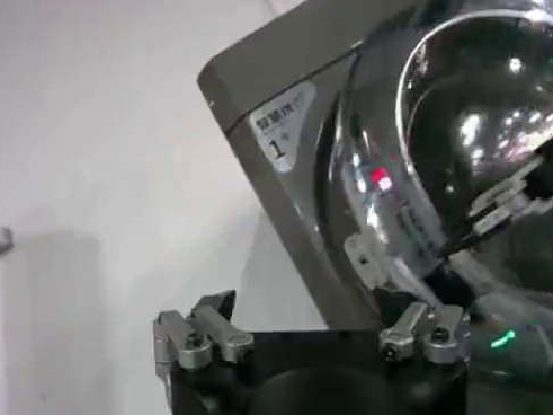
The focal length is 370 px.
Tell me the distance from the viewpoint to point 126,139. Report lengths in centimeters. No need to be exact. Don't use digits.
one hundred forty-eight centimetres
What's the z-distance of point 119,87 from the camera? Report lengths in centimeters. No need to be exact. Don't use digits.
one hundred fifty-five centimetres
When you look at this picture and think about how far things are from the camera, which would you say is nearer, point 296,24 or point 90,312?
point 296,24
Can you estimate how far point 126,139 is from point 159,63? Report lengths in centimeters. No need to be exact. Don't use digits.
thirty-five centimetres
what depth is point 159,63 at
Report lengths in centimeters. No need to be exact. Don't use digits.
one hundred fifty-seven centimetres
